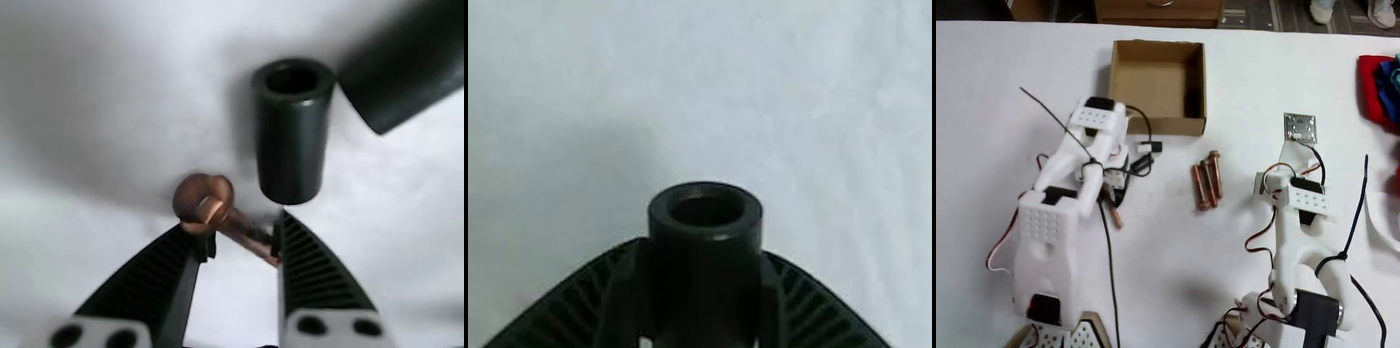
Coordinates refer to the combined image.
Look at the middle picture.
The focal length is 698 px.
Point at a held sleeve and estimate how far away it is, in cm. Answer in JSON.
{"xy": [705, 244], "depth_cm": 11.6}
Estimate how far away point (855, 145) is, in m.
0.149
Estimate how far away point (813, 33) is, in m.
0.148
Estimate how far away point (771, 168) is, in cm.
14.9
